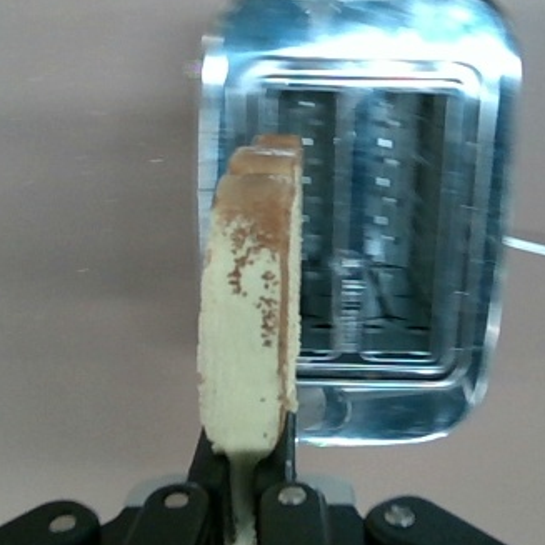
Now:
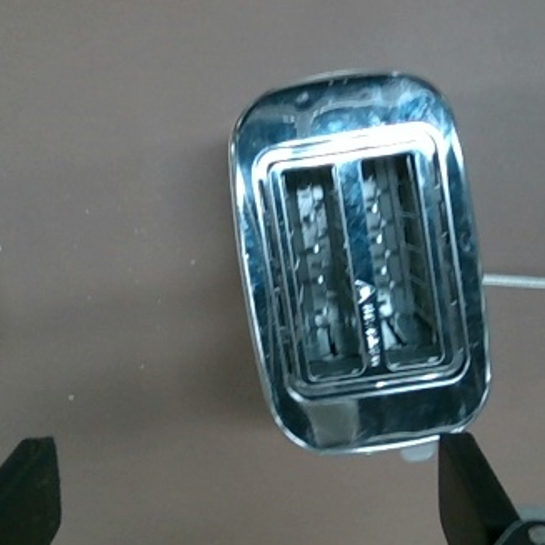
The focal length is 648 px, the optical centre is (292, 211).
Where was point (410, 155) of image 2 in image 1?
[444, 97]
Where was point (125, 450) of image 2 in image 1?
[56, 355]
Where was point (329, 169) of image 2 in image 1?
[337, 94]
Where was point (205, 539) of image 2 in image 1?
[134, 456]
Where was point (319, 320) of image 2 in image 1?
hidden
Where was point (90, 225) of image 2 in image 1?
[39, 96]
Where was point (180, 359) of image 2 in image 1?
[129, 267]
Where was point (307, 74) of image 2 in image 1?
out of view
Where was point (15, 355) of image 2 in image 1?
out of view
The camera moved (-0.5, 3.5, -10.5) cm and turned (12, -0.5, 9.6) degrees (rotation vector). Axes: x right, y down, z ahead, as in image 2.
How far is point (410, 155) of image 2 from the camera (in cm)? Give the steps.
Same point in image 1: (444, 97)
Lens distortion: small
Corrected for the turn = (444, 97) rotated by (-12, 0.5, -9.6) degrees = (438, 209)
Disparity in y = 209 - 155 = 54 px
Pixels from centre = 209 - 211 = -2 px
Depth = (focal length * move down - pixels from centre * move ahead) / disparity = (648 * 3.5 - (-2) * (-10.5)) / 54 = (2268 - 21) / 54 = 2247 / 54 = 41.6 cm
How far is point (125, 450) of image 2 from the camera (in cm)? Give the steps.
Same point in image 1: (56, 355)
Lens distortion: small
Corrected for the turn = (56, 355) rotated by (-12, 0.5, -9.6) degrees = (85, 547)
Disparity in y = 547 - 450 = 97 px
Pixels from centre = 547 - 211 = 336 px
Depth = (focal length * move down - pixels from centre * move ahead) / disparity = (648 * 3.5 - 336 * (-10.5)) / 97 = (2268 - (-3528)) / 97 = 5796 / 97 = 59.8 cm
